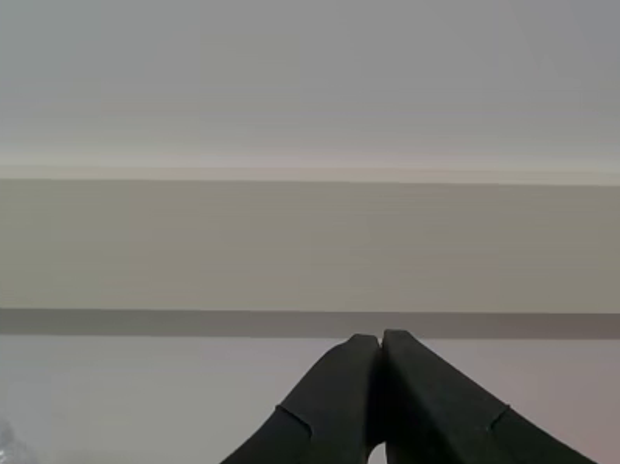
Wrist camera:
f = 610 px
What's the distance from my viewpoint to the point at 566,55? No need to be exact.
433 mm
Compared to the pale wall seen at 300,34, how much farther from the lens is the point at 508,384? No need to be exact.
86 mm
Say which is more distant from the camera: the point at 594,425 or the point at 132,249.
the point at 594,425
